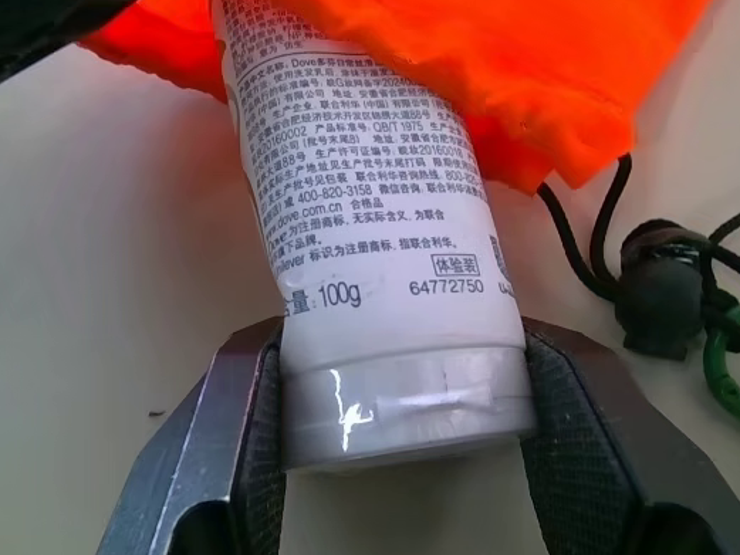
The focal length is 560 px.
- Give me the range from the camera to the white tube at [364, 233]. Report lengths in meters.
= 0.080
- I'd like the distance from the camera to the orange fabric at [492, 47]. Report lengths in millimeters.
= 104
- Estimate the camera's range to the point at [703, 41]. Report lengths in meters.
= 0.137
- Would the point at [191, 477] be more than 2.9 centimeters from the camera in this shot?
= yes
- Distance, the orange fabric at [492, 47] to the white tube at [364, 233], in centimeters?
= 4.9
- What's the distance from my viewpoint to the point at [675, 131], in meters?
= 0.126
